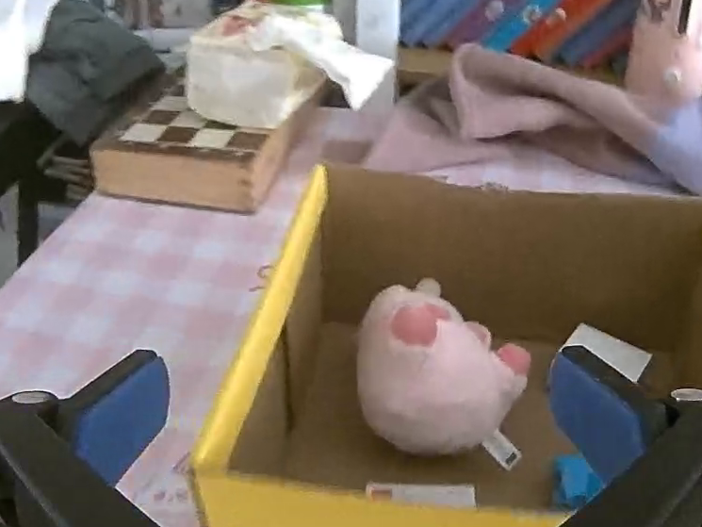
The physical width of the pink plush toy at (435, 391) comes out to 9 cm.
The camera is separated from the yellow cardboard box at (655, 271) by 38 cm.
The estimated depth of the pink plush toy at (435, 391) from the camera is 32 cm.
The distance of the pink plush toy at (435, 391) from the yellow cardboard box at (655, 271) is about 16 cm.
